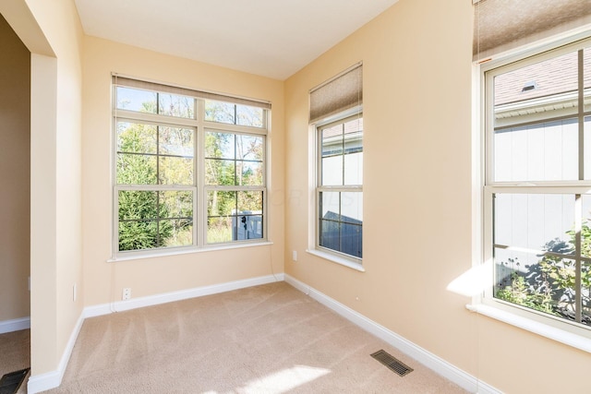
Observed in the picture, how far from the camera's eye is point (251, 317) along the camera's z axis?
9.23 ft

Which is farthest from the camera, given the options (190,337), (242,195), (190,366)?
(242,195)

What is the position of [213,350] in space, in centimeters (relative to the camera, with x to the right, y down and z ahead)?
(-67, 126, 224)

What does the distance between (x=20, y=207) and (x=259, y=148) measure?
2.55 meters

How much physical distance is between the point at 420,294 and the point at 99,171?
129 inches

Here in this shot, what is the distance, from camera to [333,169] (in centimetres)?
322

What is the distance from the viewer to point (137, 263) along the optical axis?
10.0ft

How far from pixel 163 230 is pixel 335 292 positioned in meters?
2.13

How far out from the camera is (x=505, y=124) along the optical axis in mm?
1741

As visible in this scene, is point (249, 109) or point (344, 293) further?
point (249, 109)

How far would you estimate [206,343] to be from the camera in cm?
234

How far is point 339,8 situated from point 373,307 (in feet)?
8.77

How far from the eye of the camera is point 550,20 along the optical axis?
4.82 feet

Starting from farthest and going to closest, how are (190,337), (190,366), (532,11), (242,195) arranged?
(242,195) → (190,337) → (190,366) → (532,11)

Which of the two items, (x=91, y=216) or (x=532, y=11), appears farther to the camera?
(x=91, y=216)

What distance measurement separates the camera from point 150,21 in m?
2.57

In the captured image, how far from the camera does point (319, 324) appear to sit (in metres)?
2.68

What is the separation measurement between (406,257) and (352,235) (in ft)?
2.61

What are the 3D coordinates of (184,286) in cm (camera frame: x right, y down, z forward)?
(-135, 108, 332)

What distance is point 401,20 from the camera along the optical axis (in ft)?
7.33

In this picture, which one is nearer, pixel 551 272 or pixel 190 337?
pixel 551 272

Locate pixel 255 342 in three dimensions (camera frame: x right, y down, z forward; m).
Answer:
(-0.35, 1.26, 2.36)

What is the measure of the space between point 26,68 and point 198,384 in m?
3.14
